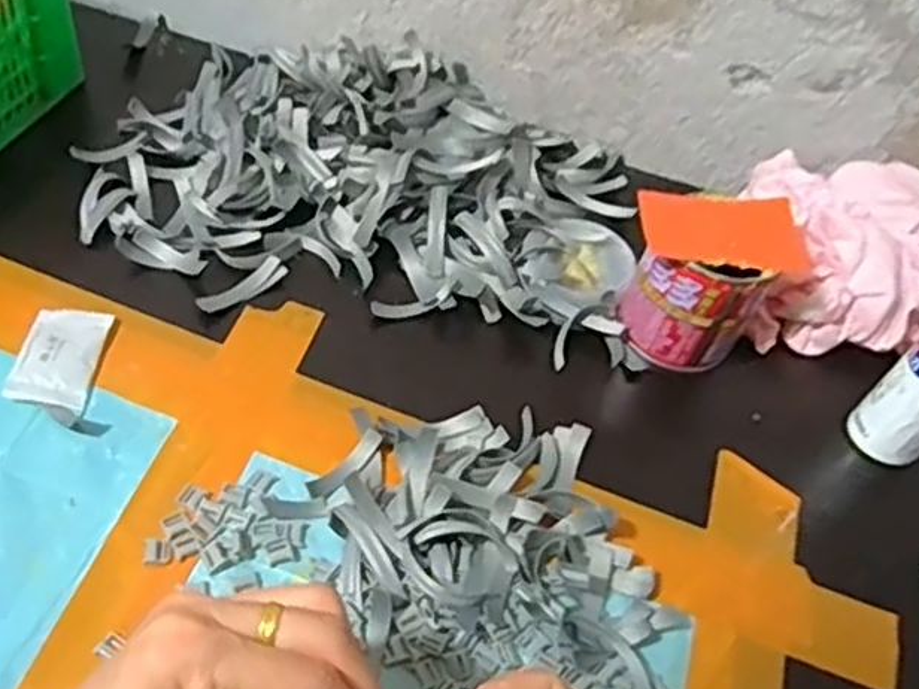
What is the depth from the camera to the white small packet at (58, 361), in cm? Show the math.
Opposite edges: (102, 313), (64, 426)
Actual size across the line of sight ~ 6.2 cm
Size in the image = sqrt((102 - 64)**2 + (426 - 313)**2) = 119 px
Focal length ~ 880 px
Depth = focal length * actual size / size in the image = 880 * 6.2 / 119 = 45.8 cm
